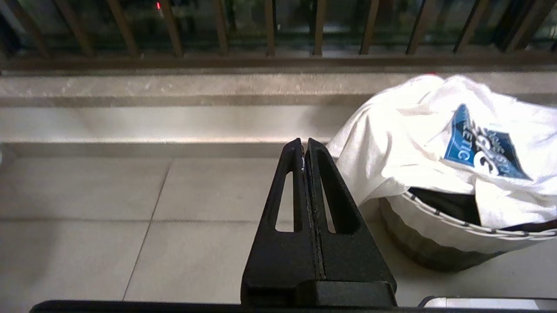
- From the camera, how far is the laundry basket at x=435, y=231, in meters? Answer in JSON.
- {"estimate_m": 0.510}
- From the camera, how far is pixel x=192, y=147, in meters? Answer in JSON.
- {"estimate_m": 0.958}
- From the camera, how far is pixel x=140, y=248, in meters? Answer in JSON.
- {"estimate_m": 0.796}
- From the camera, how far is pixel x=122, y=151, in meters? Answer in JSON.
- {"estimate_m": 0.983}
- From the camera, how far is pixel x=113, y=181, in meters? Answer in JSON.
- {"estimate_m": 0.941}
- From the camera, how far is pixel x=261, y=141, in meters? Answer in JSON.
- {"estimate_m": 0.928}
